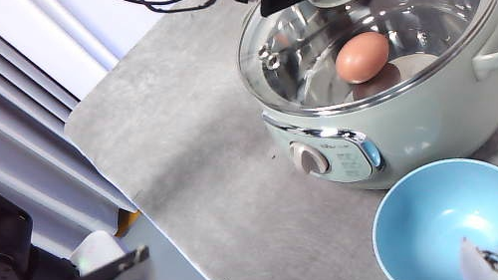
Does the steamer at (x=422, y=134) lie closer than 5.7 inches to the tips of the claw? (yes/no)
no

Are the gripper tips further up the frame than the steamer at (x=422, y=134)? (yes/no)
no

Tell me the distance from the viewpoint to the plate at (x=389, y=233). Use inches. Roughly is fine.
15 inches

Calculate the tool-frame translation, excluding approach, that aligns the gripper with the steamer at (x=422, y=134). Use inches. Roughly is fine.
3 inches to the right / 1 inch down

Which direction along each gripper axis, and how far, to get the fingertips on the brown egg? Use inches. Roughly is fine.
2 inches to the right, 1 inch up and 13 inches forward

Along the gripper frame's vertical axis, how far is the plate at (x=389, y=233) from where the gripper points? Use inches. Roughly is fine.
4 inches down

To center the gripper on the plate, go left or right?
right

